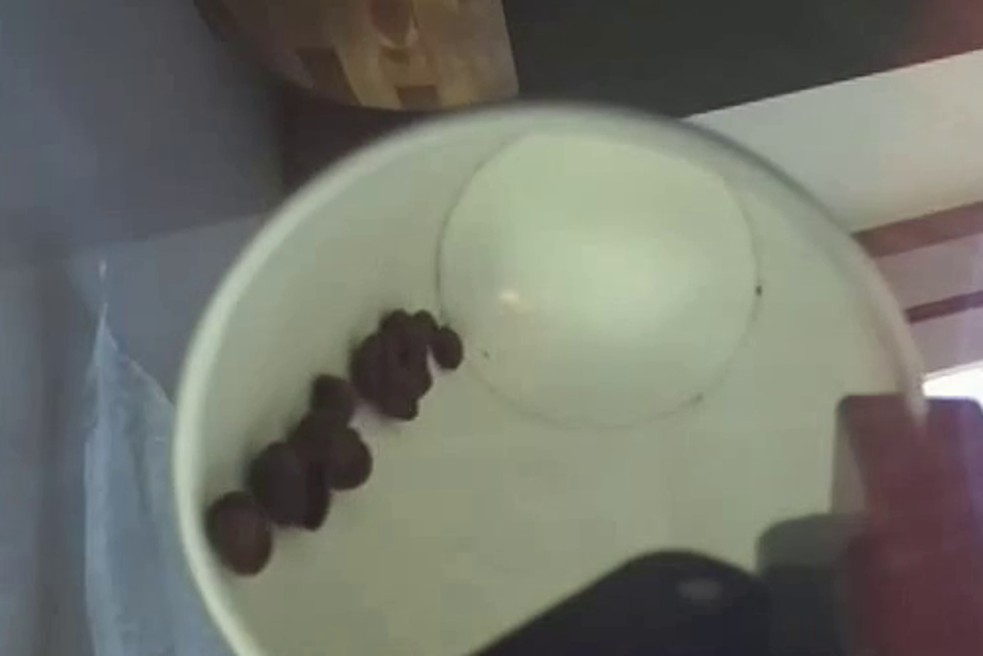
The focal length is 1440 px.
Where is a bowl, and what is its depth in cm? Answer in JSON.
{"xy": [668, 306], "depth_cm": 22.7}
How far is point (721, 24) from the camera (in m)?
1.009
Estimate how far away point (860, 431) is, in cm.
15.6
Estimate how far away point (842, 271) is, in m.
0.182
